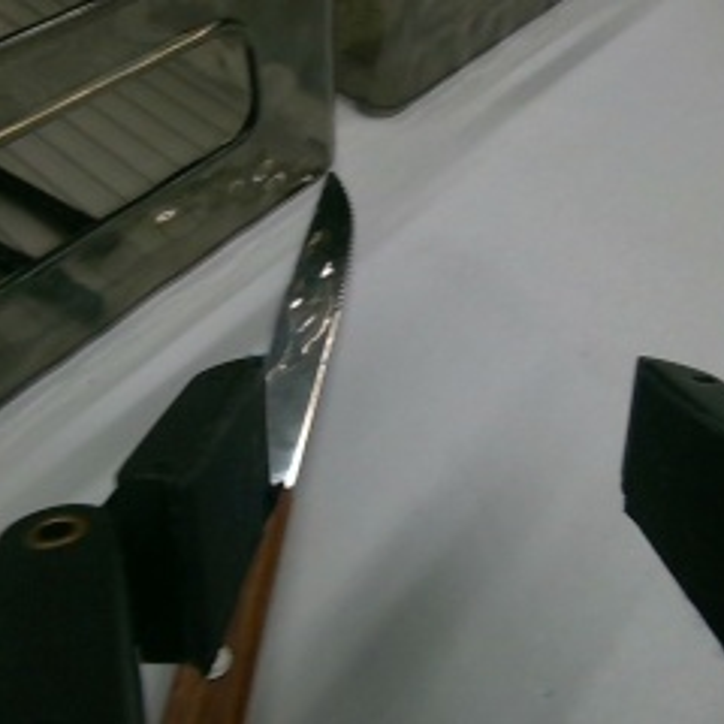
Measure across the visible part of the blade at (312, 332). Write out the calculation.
True span: about 1.6 cm
Opposite edges: (276, 323), (334, 338)
Span in pixels = sqrt((334 - 276)^2 + (338 - 323)^2) = 60 px
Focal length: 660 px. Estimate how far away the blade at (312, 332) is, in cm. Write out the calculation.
Distance from the camera = focal length * true span / span in pixels = 660 * 1.6 / 60 = 17.6 cm
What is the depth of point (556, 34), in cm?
25.9
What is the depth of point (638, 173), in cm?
21.8
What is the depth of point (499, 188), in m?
0.209
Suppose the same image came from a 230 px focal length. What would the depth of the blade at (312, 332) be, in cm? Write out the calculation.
Distance from the camera = focal length * true span / span in pixels = 230 * 1.6 / 60 = 6.1 cm
